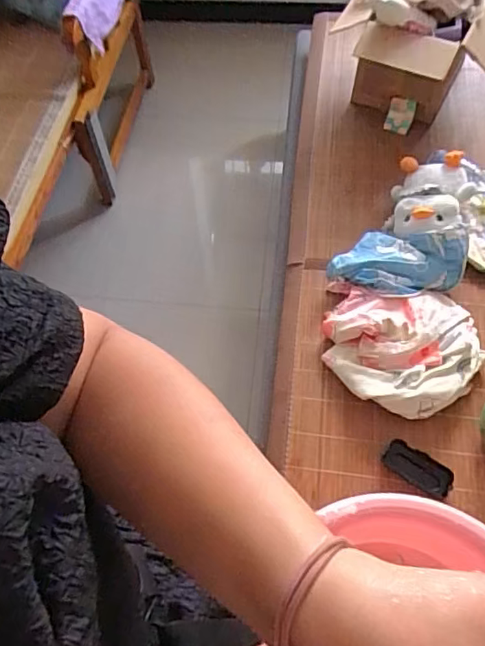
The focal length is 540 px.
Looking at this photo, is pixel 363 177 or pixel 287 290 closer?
pixel 287 290

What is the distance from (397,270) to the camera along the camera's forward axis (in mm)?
1049

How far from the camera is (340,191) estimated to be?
125.0 centimetres

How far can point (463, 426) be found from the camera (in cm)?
92.6

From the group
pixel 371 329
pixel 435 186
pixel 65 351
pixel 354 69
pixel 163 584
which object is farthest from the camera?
pixel 354 69

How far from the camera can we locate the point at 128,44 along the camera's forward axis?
74.22 inches

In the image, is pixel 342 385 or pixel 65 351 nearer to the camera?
pixel 65 351

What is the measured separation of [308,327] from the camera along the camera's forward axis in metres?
1.06

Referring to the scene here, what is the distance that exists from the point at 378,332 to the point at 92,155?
3.585 ft

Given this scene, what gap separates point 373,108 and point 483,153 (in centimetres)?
31.1

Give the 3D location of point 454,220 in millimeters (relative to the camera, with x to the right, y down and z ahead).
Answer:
(407, -197, 1041)

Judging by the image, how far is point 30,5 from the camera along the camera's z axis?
5.159 feet

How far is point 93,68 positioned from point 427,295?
1228mm

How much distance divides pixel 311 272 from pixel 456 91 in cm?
73.7

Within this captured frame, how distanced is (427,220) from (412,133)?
375mm

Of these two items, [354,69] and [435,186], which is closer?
[435,186]

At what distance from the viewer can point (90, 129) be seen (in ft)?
5.02

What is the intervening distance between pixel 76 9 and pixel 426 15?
932 mm

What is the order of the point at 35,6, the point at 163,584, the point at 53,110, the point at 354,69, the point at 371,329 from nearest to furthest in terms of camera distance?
the point at 163,584
the point at 371,329
the point at 354,69
the point at 53,110
the point at 35,6

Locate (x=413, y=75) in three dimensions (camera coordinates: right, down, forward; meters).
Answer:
(0.370, -0.534, 1.156)

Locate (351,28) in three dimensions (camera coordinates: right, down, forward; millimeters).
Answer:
(257, -695, 1255)

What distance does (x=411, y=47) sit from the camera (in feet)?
3.71

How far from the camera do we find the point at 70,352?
28.9 centimetres
